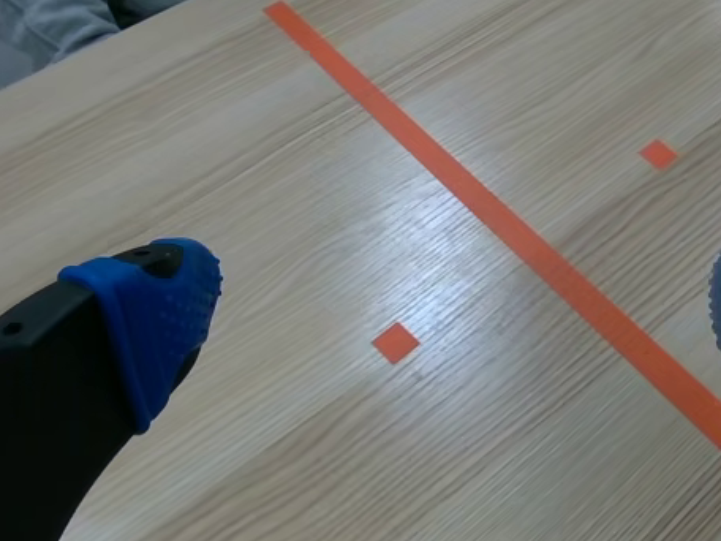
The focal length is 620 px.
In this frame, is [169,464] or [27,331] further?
[169,464]

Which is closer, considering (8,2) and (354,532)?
(354,532)

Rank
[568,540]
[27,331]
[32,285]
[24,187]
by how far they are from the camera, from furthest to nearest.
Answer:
[24,187]
[32,285]
[568,540]
[27,331]

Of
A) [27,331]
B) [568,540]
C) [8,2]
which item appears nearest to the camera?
[27,331]

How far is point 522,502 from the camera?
30.3 centimetres

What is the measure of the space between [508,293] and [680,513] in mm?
142

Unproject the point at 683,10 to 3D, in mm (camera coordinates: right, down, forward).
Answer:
(257, -208, 463)

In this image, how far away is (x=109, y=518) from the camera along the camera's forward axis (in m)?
0.33

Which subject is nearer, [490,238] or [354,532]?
[354,532]

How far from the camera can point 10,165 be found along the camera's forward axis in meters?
0.48

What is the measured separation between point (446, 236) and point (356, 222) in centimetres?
6.0

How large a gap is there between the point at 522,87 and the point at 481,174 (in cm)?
8.8

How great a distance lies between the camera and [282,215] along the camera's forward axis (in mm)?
418

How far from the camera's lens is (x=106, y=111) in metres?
0.50

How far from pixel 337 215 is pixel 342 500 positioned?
0.18 m

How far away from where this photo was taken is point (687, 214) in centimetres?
36.9

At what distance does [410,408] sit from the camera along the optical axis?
336mm

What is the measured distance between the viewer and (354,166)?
1.411ft

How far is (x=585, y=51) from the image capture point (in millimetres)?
455

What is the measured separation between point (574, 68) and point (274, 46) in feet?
0.79

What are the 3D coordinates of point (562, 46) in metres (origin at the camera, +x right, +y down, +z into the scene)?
(0.156, -0.174, 0.462)

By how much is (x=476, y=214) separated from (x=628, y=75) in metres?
0.17

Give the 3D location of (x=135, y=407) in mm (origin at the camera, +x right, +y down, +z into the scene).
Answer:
(-33, 20, 96)
